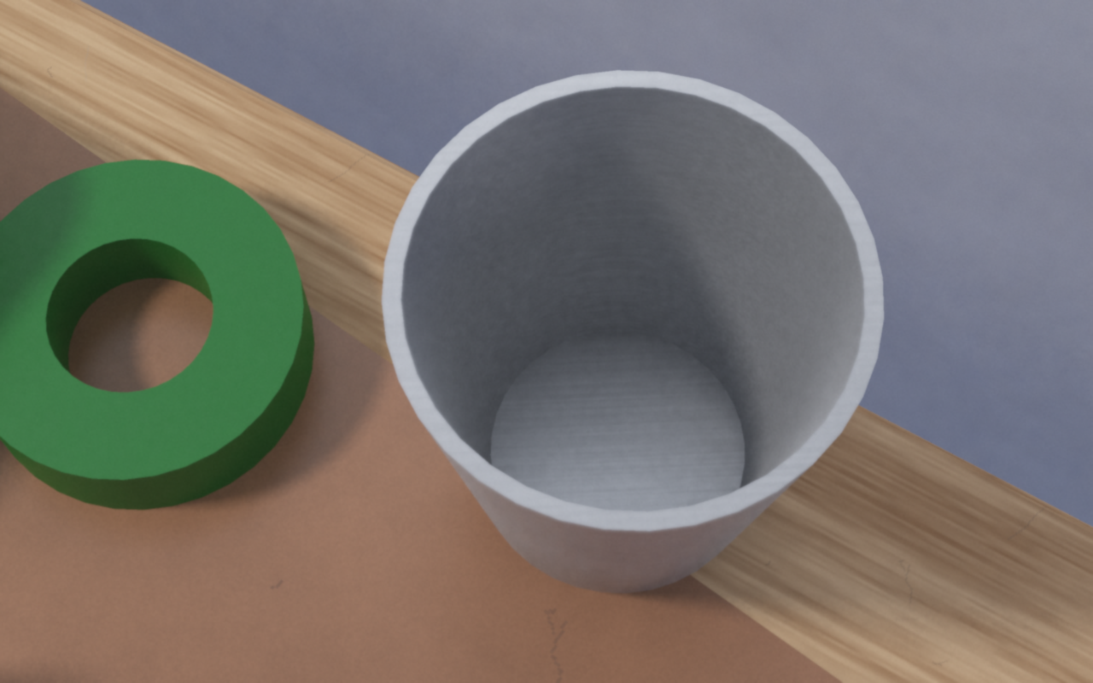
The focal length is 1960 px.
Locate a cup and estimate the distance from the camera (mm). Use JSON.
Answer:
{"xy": [631, 318], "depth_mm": 386}

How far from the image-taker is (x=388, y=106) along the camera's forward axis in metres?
1.019

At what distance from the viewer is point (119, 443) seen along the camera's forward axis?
1.201ft

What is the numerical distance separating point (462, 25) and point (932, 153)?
0.236 meters

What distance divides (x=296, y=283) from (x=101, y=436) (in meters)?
0.047

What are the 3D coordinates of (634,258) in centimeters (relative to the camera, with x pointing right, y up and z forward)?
(1.7, 1.6, 36.7)

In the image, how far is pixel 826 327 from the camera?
0.329 m

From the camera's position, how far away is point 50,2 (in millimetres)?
424

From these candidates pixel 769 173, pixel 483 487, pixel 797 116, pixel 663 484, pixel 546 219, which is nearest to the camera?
pixel 483 487

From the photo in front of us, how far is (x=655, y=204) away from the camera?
13.83 inches

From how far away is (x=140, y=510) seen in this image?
38.1 centimetres

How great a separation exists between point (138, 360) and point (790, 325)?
133 mm

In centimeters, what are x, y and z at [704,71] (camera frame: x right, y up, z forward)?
(6.5, 11.2, 81.6)

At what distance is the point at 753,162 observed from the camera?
1.081ft

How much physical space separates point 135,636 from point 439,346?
8.8 centimetres

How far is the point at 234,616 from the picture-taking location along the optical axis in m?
0.373

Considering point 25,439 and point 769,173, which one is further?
point 25,439

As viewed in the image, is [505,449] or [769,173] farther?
[505,449]
